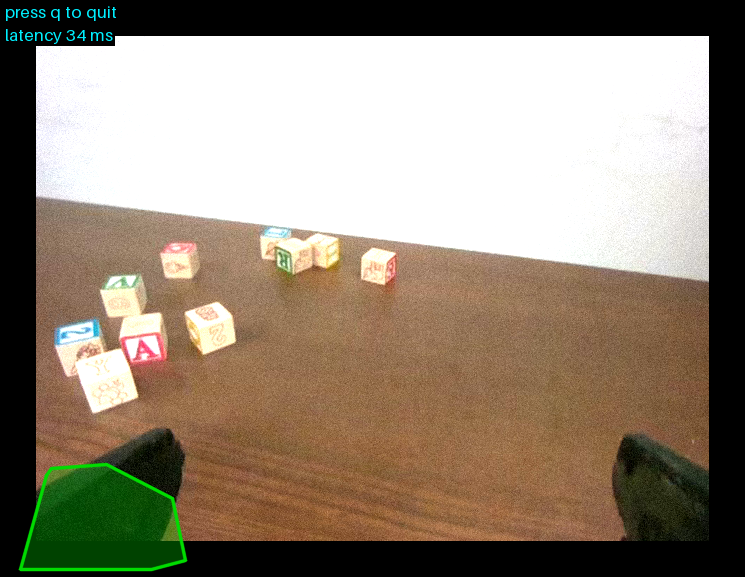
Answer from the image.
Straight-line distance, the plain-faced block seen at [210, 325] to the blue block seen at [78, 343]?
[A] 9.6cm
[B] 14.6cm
A
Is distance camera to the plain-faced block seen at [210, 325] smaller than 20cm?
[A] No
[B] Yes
A
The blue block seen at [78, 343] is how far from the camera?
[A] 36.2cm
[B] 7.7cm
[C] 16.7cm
A
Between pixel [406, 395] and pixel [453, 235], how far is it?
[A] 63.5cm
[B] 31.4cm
B
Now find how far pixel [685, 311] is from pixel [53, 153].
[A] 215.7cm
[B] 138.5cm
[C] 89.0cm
C
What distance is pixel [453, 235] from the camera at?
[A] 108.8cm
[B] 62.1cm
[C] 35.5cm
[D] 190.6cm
B
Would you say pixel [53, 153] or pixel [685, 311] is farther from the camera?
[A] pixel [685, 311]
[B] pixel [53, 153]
B
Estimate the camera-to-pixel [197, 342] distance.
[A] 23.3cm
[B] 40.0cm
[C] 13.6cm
B
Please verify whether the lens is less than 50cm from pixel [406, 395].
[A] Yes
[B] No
A
